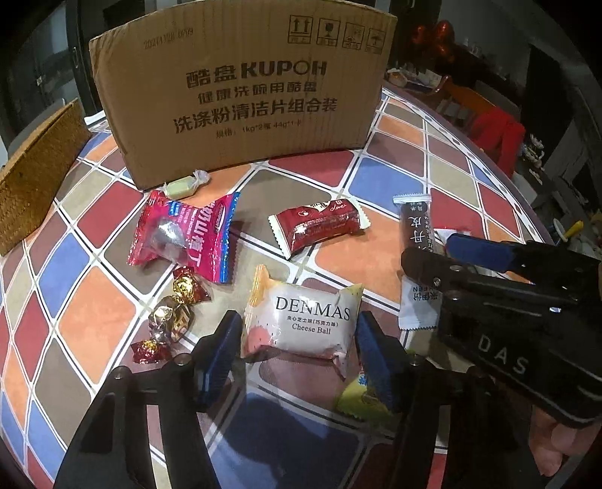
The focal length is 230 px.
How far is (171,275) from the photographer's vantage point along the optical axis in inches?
5.29

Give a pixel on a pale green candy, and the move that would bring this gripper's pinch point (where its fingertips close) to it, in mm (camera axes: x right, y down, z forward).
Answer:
[184,186], offset (-92, -91, 35)

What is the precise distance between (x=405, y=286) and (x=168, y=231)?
15.1 centimetres

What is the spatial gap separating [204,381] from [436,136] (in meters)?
0.402

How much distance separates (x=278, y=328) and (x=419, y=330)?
0.089 metres

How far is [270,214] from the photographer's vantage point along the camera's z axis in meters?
0.165

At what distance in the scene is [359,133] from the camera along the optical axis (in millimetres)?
202

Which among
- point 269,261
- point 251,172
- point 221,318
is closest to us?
point 221,318

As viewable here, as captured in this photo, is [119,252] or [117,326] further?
[119,252]

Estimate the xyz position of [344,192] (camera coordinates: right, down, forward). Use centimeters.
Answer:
(3.8, -5.2, 18.3)

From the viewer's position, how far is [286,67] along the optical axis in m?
0.124

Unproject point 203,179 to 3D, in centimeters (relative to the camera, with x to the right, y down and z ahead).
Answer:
(-7.9, -6.3, 17.5)

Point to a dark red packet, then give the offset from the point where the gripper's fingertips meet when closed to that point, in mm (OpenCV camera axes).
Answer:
(318, 225), offset (13, -53, 12)

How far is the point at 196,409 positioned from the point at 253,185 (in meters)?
0.163

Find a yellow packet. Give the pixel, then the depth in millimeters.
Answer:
[358,398], 98 millimeters

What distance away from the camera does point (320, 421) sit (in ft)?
0.316

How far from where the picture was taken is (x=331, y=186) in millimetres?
186

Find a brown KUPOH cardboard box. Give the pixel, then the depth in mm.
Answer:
[240,90], 131 mm

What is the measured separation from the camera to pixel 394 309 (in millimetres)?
132

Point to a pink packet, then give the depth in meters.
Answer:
[184,234], 0.120 meters

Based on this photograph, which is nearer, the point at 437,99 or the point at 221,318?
the point at 221,318

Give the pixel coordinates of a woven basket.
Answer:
[34,180]

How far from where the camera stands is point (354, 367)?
0.112 m
